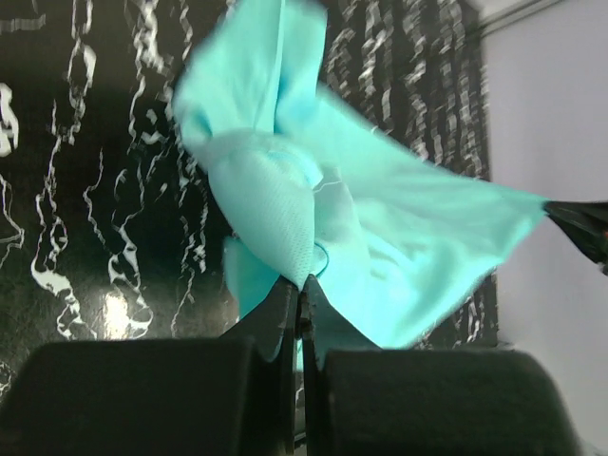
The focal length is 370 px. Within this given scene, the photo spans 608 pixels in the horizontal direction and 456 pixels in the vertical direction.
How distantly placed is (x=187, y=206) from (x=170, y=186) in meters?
0.03

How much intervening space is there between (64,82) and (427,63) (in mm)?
575

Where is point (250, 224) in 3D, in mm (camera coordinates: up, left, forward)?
(3, 23, 152)

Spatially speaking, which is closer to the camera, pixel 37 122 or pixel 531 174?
pixel 37 122

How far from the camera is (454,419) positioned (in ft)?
0.10

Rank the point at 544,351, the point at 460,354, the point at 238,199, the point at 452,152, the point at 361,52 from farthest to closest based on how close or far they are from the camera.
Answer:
the point at 544,351 > the point at 452,152 > the point at 361,52 > the point at 238,199 > the point at 460,354

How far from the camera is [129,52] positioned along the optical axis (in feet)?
1.11

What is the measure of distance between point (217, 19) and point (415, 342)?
0.53m

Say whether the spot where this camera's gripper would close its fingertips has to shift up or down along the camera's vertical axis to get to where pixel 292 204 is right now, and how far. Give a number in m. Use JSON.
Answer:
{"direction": "up", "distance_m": 0.030}

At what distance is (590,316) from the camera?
715 millimetres

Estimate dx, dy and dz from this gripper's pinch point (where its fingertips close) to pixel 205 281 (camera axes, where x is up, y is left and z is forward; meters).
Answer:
(-0.032, 0.100, 0.228)

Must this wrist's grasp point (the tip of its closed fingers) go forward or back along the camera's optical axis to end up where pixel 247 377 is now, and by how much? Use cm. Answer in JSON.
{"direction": "back", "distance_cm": 11.0}

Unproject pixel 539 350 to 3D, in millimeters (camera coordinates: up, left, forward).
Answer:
(-255, -502, 787)

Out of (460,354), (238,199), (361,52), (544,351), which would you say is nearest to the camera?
(460,354)

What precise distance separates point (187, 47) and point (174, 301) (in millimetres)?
257

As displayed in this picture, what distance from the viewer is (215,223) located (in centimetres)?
38.6

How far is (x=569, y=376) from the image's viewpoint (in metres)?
0.75

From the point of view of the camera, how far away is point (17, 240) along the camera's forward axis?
282 mm

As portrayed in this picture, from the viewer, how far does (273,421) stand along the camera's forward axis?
6.0 cm

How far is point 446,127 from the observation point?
684 millimetres

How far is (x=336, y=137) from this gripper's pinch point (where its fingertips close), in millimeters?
212

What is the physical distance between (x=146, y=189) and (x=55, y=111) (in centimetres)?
9.3

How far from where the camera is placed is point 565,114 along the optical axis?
0.74m

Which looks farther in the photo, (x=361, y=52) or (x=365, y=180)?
(x=361, y=52)

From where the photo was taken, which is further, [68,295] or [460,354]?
[68,295]

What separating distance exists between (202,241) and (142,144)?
0.354 ft

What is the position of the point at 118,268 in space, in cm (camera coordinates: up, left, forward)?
(-3.3, 16.6, 32.6)
